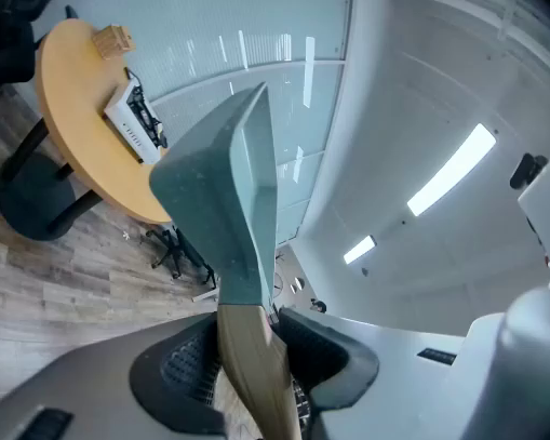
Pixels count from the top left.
Query: Which is further off, the surface at (371, 230) or the surface at (148, 112)?
Result: the surface at (371, 230)
Query: If I'm looking through this camera, how far away is the surface at (310, 124)?
Result: 1.58 metres
Query: Tell me: the surface at (115, 124) or the surface at (293, 285), which is nearer the camera?
Result: the surface at (115, 124)
Query: I'd like the distance from the camera to the surface at (151, 208).
Result: 0.46 metres
